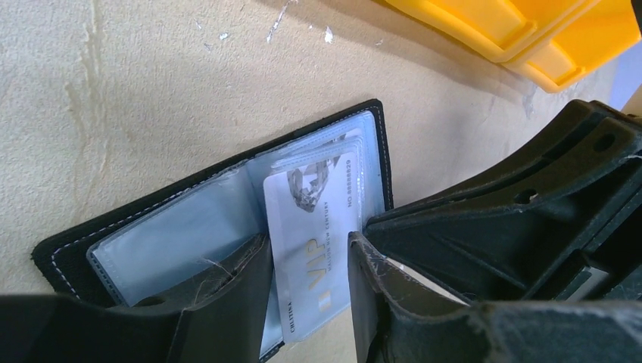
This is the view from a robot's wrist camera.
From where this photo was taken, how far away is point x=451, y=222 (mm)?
155 mm

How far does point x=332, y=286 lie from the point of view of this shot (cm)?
17.0 cm

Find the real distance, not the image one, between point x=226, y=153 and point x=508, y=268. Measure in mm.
137 mm

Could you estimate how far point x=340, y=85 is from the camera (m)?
0.167 m

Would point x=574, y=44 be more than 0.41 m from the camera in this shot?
no

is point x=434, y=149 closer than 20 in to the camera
yes

